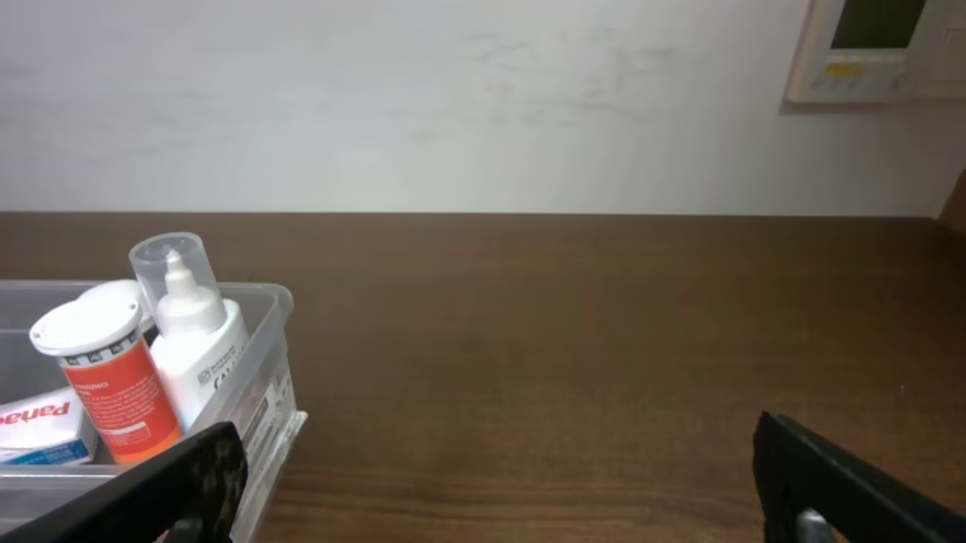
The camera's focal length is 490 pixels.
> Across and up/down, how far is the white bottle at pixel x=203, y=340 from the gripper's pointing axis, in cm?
13.5 cm left, 5.8 cm down
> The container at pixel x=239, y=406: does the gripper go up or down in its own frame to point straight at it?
down
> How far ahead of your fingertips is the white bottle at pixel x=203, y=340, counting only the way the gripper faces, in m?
about 0.128 m
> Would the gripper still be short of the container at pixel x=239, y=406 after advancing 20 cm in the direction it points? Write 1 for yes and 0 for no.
0
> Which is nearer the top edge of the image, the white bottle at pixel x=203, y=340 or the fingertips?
the white bottle at pixel x=203, y=340
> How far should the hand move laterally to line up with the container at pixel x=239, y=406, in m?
0.106 m left
